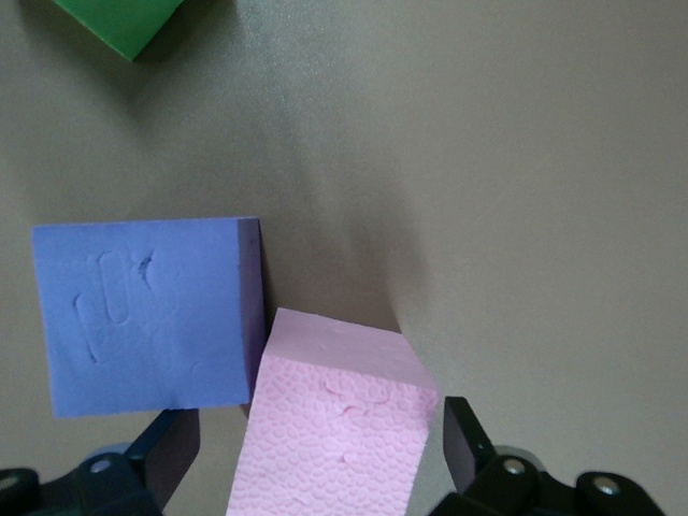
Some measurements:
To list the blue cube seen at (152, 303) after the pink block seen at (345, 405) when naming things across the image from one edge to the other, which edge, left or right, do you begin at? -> Right
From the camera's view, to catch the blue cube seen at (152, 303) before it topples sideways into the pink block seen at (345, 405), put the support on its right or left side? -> Right
